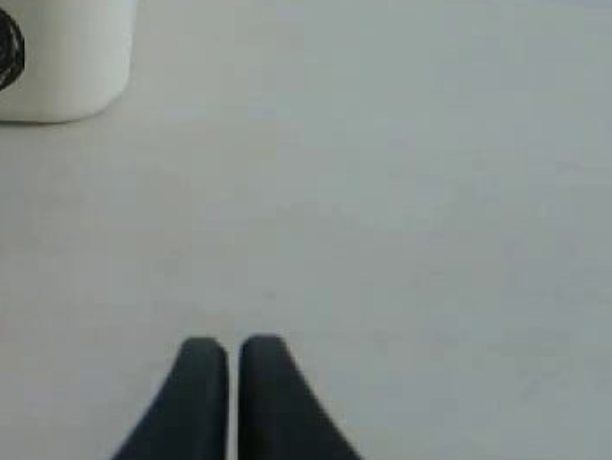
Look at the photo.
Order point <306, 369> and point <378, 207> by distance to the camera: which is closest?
It's point <306, 369>.

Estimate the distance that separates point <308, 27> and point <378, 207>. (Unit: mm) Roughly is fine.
Approximately 201 mm.

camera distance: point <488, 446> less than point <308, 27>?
yep

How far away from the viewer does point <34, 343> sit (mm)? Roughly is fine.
I'd say 348 mm.

